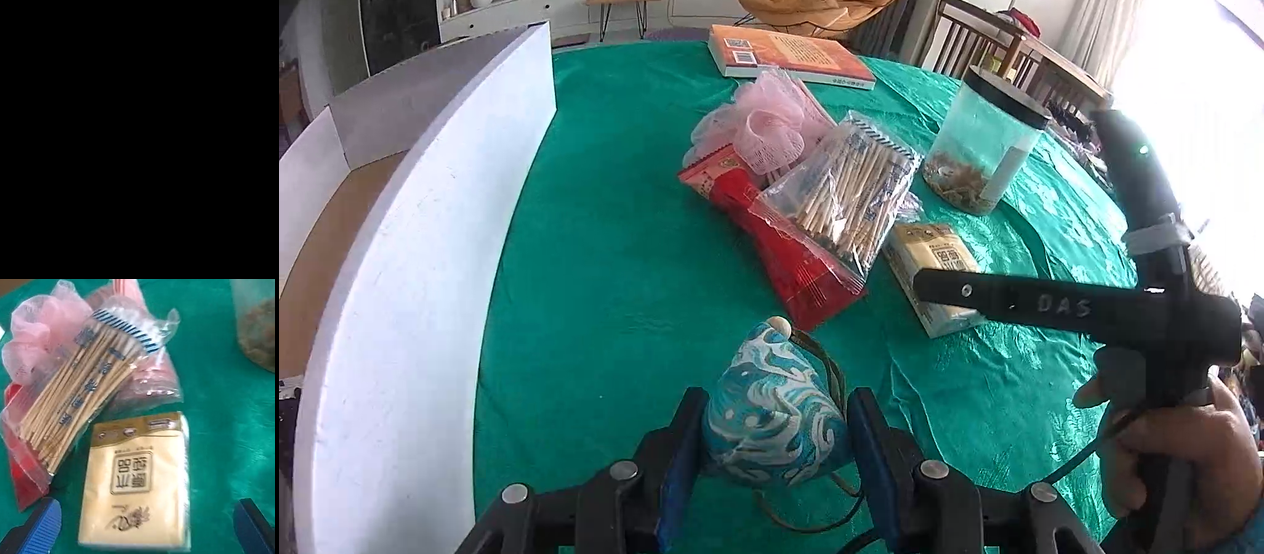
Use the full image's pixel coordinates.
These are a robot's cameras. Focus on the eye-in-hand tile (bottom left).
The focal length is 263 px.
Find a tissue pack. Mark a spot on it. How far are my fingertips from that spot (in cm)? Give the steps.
Where the fingertips would meet: pixel (148, 503), depth ≈ 12.9 cm
Tissue pack: pixel (137, 485), depth ≈ 13.1 cm
Forward = object depth - fingertip depth = 13.1 - 12.9 = 0.2 cm
Right of the fingertips ≈ -0.6 cm
Down from the fingertips ≈ -0.9 cm
Straight-line distance = sqrt(forward^2 + right^2 + down^2) = sqrt(0.2^2 + (-0.6)^2 + (-0.9)^2) = 1.1 cm
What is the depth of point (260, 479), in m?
0.135
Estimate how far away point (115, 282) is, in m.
0.245
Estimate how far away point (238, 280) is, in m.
0.125
